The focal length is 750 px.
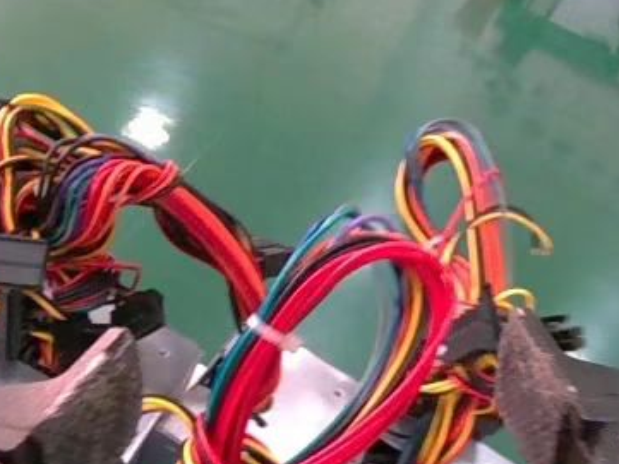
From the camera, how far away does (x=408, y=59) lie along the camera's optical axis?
323.2cm

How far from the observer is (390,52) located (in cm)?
321.5

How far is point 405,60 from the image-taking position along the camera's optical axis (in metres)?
3.203

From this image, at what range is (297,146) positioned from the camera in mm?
2414

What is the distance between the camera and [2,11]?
7.500 ft

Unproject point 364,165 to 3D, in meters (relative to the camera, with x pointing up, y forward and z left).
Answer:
(0.213, 2.493, -0.176)

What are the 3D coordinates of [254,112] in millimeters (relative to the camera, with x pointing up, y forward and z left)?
(381, 2454, 180)

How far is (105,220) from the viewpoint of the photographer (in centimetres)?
24.1

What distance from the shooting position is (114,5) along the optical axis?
2.587 meters

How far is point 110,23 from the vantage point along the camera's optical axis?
8.171 ft

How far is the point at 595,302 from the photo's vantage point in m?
2.530
